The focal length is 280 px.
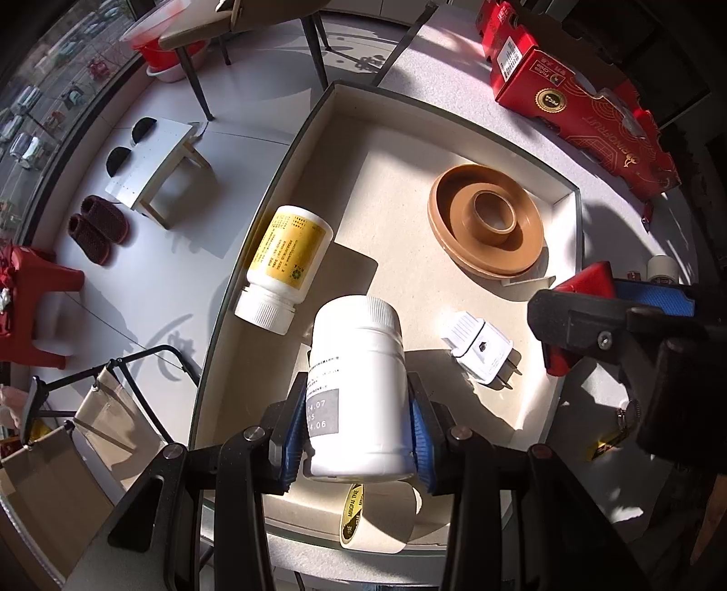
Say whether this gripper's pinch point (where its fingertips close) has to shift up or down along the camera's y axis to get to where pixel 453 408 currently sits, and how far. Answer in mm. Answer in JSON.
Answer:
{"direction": "down", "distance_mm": 29}

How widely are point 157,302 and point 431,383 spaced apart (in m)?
0.797

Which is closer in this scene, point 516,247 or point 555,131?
point 516,247

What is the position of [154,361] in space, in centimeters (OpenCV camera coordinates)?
(-58.7, 14.9, 64.7)

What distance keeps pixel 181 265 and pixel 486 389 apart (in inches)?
31.23

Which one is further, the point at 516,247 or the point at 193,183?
the point at 193,183

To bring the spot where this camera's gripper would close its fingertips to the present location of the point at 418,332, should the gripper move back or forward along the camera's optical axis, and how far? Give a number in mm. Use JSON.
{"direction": "forward", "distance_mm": 34}

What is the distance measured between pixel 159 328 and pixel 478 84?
87.7 cm

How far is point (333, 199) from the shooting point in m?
0.169

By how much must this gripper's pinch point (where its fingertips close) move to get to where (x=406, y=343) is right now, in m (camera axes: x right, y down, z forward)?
(0.030, -0.015, 0.033)

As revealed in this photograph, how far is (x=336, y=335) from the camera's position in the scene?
10.2 cm

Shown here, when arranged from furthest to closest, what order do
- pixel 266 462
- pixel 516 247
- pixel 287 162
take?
1. pixel 516 247
2. pixel 287 162
3. pixel 266 462

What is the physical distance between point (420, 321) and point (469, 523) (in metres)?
0.128

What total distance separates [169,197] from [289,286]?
0.867 metres

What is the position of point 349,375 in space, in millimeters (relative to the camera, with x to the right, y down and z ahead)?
(-2, 22, 90)

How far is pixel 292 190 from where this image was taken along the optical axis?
6.49 inches

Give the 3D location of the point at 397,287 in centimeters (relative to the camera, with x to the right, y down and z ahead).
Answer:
(2.4, -1.4, 16.6)

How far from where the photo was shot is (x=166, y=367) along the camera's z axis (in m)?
0.650

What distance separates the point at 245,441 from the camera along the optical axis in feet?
0.239

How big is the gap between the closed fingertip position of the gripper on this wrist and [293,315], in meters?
0.048

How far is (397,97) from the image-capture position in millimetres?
150

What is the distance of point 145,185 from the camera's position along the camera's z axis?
1.648ft

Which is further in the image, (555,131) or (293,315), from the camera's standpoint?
(555,131)

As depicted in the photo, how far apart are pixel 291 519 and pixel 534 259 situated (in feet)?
0.729

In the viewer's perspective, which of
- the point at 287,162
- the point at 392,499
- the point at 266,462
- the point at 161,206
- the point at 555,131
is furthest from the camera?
the point at 161,206

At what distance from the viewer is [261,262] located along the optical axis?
0.129m

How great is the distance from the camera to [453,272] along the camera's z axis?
171 mm
